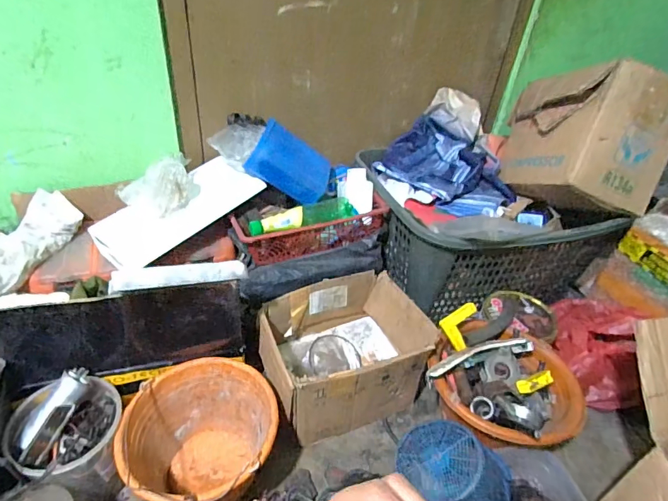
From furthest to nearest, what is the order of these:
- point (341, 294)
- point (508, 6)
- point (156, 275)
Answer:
point (508, 6) > point (341, 294) > point (156, 275)

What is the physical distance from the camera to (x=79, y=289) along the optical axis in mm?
717

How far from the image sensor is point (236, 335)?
0.77 metres

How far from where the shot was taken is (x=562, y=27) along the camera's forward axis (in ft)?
3.67

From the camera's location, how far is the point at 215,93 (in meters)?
0.90

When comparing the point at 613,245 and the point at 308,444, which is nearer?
the point at 308,444

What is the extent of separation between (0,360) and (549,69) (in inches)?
54.38

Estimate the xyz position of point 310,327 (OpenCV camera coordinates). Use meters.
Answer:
(-0.054, 0.168, 0.941)

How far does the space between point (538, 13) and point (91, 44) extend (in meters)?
1.02

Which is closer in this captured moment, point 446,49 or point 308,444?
point 308,444

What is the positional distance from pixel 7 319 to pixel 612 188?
109.7 cm

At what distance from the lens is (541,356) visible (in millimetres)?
869

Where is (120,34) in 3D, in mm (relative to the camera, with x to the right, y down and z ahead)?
(-392, -396, 753)

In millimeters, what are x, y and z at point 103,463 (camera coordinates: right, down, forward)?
(-371, 341, 655)

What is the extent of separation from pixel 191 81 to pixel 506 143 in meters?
0.75

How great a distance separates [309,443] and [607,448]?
584 mm

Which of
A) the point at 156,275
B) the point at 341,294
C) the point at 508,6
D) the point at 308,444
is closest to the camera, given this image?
the point at 156,275

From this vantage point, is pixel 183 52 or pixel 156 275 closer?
pixel 156 275

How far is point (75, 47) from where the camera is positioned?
2.396 ft

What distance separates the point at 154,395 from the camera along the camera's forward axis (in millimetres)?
743

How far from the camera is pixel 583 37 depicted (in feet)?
3.73

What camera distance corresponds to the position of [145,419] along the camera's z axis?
71.7 centimetres

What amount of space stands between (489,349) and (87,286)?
74.2cm
